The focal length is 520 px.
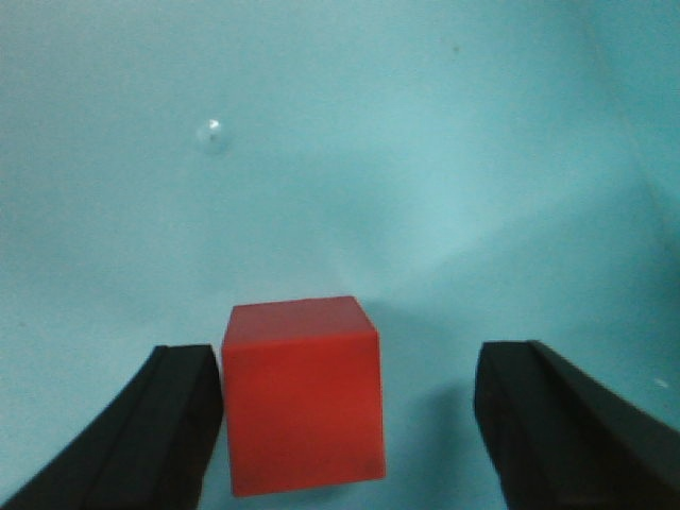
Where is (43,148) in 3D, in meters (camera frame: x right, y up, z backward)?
(-0.081, 0.024, -0.145)

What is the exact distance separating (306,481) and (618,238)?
0.408ft

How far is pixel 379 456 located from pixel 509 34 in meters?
0.128

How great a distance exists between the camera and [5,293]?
0.147m

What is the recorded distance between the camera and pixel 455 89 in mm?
162

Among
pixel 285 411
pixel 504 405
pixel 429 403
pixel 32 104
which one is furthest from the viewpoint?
pixel 429 403

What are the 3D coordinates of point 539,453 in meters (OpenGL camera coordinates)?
(0.030, -0.033, -0.081)

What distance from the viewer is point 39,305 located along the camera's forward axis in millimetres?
149

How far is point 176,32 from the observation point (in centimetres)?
14.8

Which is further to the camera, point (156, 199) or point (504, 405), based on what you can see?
point (156, 199)

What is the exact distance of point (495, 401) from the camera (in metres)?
0.103

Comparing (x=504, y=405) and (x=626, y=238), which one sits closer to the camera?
(x=504, y=405)

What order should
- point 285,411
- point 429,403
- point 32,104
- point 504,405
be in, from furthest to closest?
point 429,403 > point 32,104 > point 285,411 > point 504,405

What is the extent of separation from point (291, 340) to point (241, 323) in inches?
0.82

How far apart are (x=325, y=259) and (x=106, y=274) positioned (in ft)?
0.207

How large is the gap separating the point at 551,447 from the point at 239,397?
0.217 feet

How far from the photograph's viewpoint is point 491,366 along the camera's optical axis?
0.108 metres

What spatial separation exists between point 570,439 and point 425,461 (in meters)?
0.094

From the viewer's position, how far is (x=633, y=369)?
0.586ft

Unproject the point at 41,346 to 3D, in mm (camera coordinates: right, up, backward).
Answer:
(-84, -31, -150)

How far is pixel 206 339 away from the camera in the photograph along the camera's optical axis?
6.17 inches

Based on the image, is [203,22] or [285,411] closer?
[285,411]

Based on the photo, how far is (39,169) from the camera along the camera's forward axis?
145 millimetres
